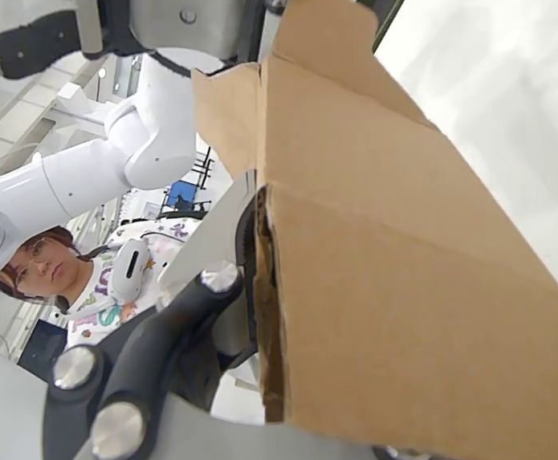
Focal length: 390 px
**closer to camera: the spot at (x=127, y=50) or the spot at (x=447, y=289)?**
The spot at (x=447, y=289).

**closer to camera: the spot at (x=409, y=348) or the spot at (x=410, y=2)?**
The spot at (x=409, y=348).

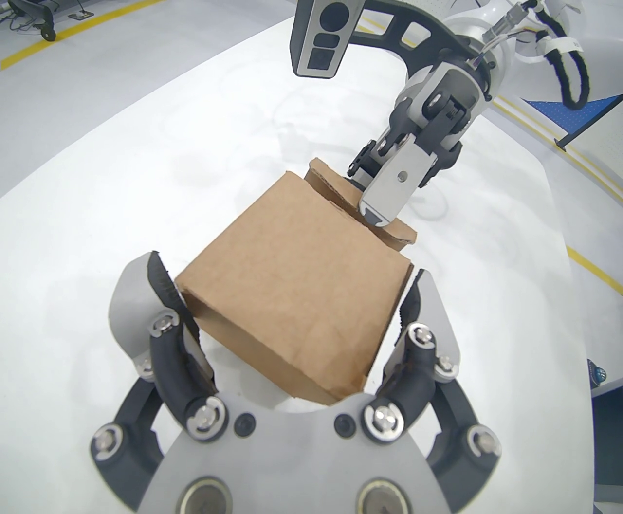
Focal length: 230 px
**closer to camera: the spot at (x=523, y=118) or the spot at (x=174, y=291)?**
The spot at (x=174, y=291).

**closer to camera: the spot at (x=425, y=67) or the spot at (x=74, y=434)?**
The spot at (x=74, y=434).

